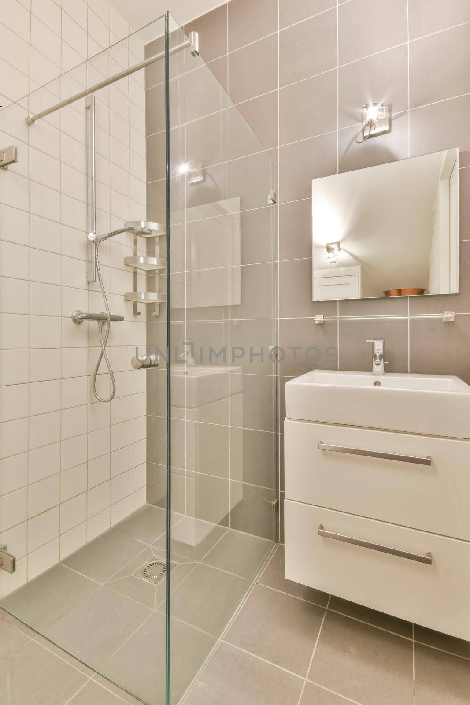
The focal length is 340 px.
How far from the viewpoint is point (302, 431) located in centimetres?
125

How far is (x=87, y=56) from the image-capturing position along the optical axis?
1.70 metres

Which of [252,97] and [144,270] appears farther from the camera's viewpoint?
[252,97]

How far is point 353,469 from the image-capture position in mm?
1164

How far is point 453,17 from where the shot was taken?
1.34 m

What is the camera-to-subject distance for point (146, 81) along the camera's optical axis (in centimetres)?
90

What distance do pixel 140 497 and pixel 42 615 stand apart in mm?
681

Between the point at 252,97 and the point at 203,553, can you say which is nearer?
the point at 203,553

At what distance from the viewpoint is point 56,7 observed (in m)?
1.54

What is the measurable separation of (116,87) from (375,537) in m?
1.65

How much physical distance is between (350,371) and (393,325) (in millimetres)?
265

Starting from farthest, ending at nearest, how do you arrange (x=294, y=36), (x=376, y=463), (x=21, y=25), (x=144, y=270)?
(x=294, y=36) > (x=21, y=25) > (x=376, y=463) > (x=144, y=270)

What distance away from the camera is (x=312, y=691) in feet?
3.31

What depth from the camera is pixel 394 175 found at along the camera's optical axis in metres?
1.43

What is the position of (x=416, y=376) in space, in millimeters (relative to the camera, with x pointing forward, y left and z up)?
(1332, -713, -96)

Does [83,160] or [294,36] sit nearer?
[83,160]

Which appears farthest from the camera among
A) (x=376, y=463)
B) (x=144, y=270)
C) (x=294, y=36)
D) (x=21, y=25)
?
(x=294, y=36)

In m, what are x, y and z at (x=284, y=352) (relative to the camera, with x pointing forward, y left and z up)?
(1.70, -0.25, 0.00)

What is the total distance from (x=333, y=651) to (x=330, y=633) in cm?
7

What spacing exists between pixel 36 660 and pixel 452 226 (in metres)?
2.12

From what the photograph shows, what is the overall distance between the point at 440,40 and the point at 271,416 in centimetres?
172

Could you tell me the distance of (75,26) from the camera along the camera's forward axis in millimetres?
1630

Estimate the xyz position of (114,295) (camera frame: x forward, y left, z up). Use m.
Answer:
(1.03, 0.37, 0.17)
